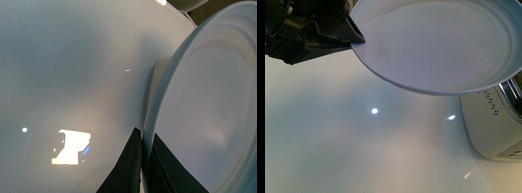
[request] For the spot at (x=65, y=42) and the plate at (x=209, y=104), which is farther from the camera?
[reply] The spot at (x=65, y=42).
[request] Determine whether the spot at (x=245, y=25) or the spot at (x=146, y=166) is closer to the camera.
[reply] The spot at (x=146, y=166).
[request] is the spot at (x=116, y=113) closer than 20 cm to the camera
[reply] No.
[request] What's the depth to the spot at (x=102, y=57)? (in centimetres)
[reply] Roughly 39.8 cm.
